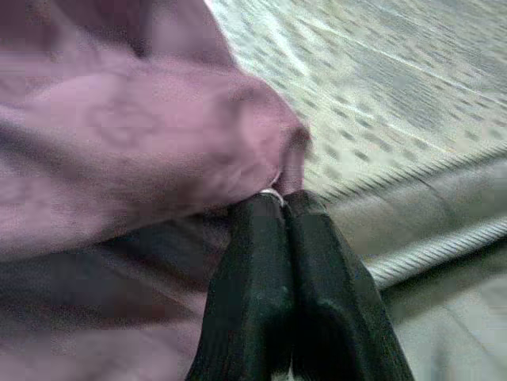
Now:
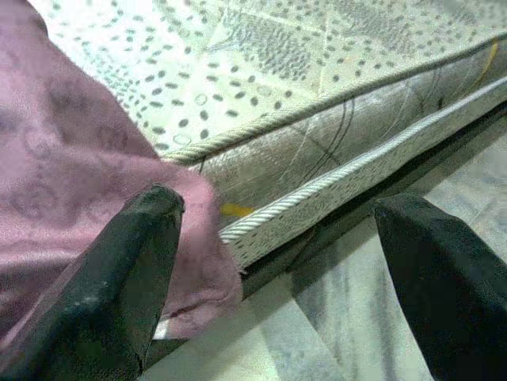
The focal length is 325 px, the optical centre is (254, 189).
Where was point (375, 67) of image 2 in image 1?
out of view
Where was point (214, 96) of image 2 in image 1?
[341, 132]
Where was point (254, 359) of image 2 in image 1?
out of view
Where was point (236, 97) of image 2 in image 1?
[365, 137]
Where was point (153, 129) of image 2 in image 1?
hidden
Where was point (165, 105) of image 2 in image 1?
hidden
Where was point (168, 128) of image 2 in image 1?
hidden
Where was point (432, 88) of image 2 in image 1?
out of view
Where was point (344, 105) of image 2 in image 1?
[481, 167]
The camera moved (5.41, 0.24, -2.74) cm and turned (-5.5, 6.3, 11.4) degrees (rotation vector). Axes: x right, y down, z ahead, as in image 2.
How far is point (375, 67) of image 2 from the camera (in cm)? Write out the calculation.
In image 1: out of view, so can't triangulate
Depth by eye ≈ 31.5 cm
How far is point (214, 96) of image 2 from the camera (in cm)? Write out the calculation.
In image 1: (341, 132)
Lens distortion: small
Corrected for the turn = (341, 132) rotated by (5.5, -6.3, -11.4) degrees = (289, 88)
Disparity in x = 289 - 214 = 75 px
Pixels from centre = 289 - 254 = 35 px
Depth = (focal length × move right - pixels from centre × move ahead) / disparity = (325 × 5.41 - 35 × (-2.74)) / 75 = (1758.25 - (-95.9)) / 75 = 1854.15 / 75 = 24.7 cm
